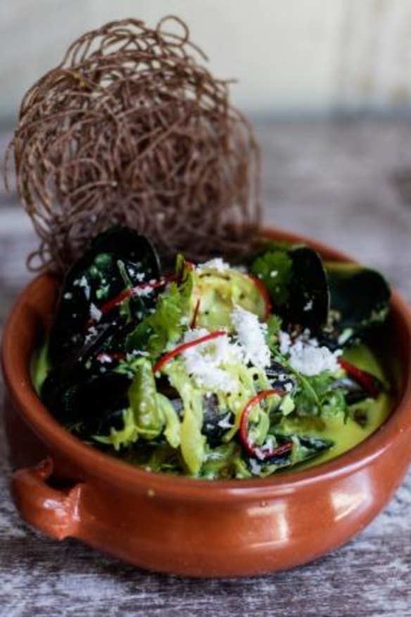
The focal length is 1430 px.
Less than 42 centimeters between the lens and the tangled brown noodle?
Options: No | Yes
No

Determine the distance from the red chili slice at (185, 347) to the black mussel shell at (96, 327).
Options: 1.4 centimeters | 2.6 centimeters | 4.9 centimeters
4.9 centimeters

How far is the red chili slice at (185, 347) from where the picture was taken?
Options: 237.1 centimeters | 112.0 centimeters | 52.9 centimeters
52.9 centimeters

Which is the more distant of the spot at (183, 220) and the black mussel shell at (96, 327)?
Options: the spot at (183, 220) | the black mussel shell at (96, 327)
the spot at (183, 220)

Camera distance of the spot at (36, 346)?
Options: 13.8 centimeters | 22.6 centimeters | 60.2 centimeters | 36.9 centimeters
60.2 centimeters

